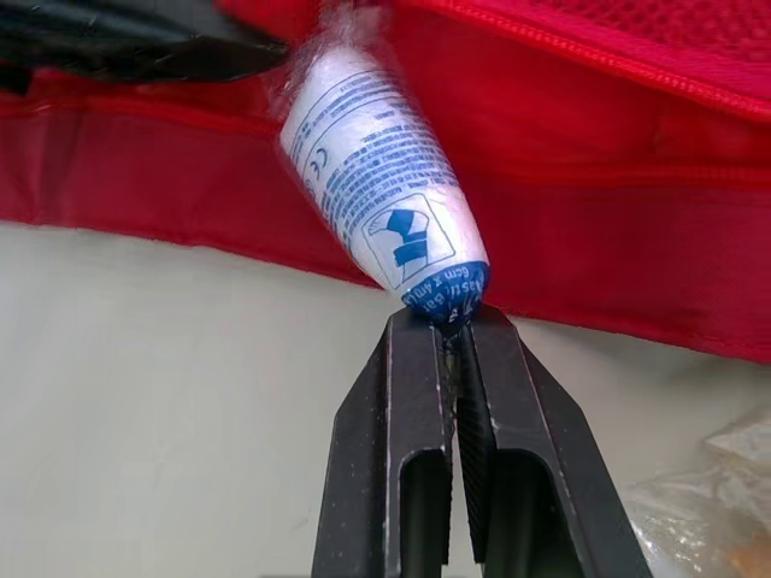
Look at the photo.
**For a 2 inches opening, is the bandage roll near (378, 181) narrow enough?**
yes

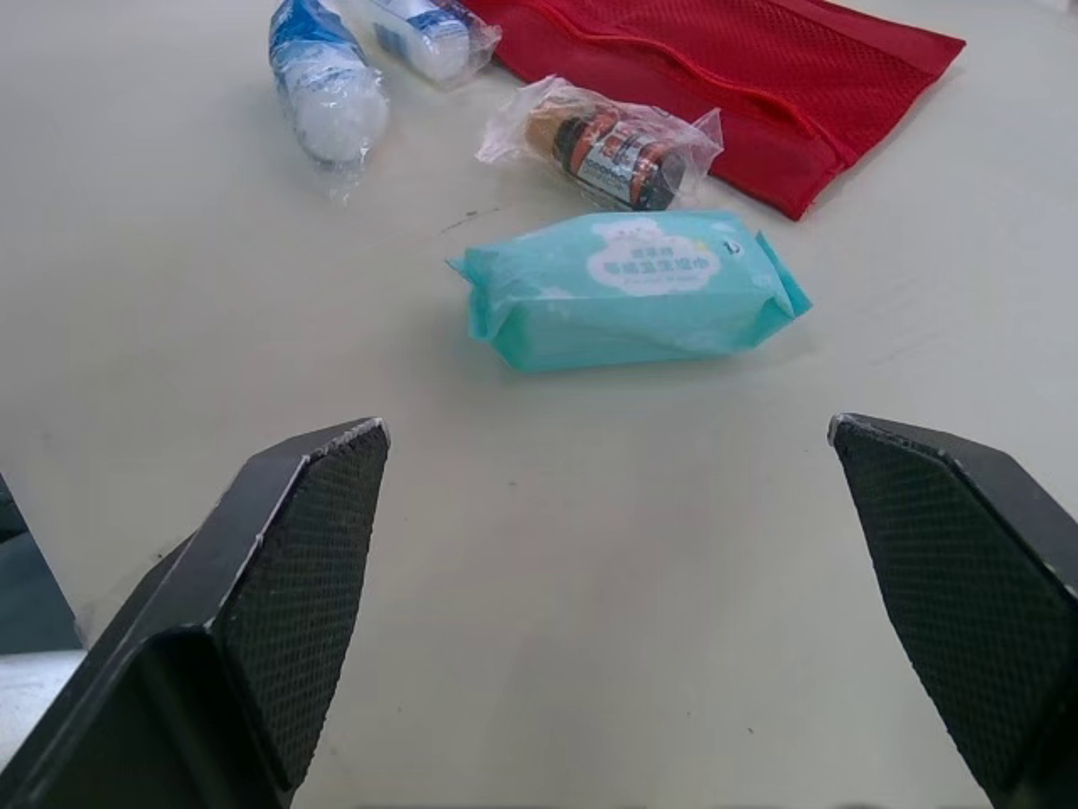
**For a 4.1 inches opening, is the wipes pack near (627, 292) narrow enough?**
yes

